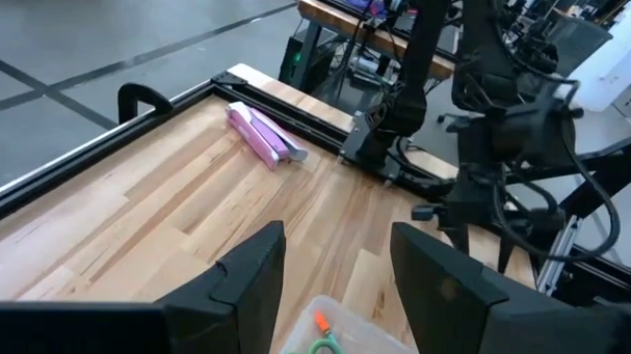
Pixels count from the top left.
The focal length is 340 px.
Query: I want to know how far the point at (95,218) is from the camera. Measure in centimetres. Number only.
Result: 43.2
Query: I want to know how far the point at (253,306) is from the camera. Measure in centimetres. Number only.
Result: 6.5
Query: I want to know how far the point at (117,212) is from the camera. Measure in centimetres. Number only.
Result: 45.0
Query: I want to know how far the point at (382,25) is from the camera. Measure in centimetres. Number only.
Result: 158.8
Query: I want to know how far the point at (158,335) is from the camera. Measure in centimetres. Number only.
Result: 3.4
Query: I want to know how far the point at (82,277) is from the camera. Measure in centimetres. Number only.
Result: 37.5
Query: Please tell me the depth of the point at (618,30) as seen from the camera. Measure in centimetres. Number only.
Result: 399.5
